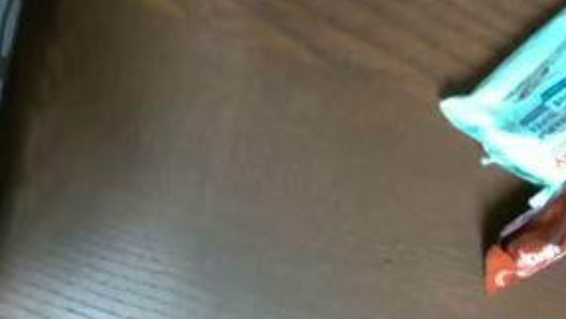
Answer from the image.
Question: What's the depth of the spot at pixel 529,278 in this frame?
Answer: 14.4 inches.

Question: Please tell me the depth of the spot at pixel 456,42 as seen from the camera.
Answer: 14.1 inches.

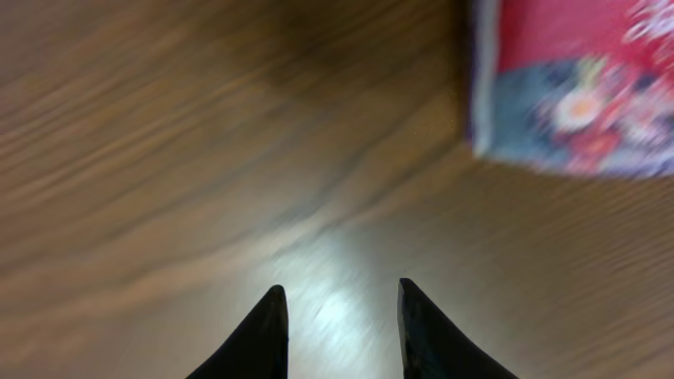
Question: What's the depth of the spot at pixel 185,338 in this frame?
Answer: 7.8 inches.

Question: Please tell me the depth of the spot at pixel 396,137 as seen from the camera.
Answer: 6.7 inches.

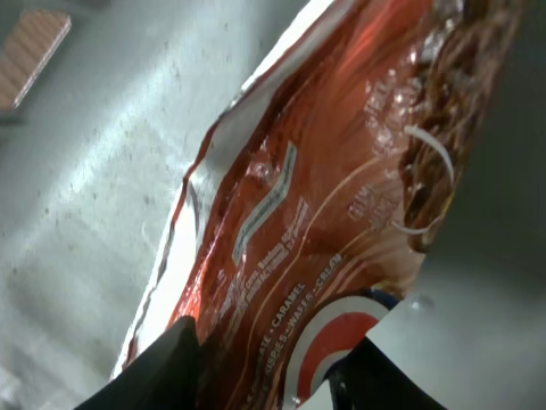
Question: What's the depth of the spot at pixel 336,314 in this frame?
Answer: 2.6 inches.

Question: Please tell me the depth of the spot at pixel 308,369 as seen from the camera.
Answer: 2.7 inches.

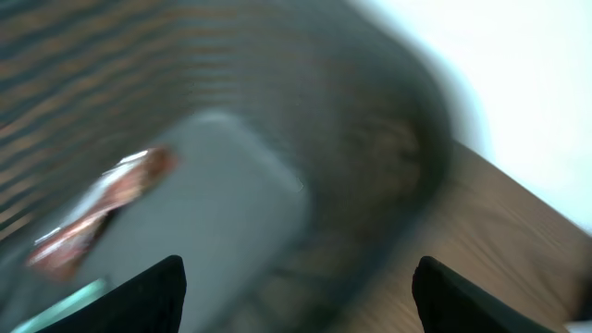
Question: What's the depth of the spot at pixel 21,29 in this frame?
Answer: 8.3 inches.

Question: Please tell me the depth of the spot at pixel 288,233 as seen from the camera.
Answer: 15.5 inches.

